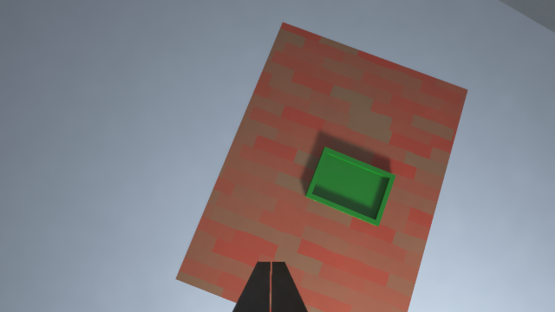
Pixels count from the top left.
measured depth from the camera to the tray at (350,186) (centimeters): 38
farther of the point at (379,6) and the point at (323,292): point at (379,6)
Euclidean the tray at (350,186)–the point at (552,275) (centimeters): 31
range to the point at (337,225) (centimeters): 38
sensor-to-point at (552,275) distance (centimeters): 38
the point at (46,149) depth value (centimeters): 38
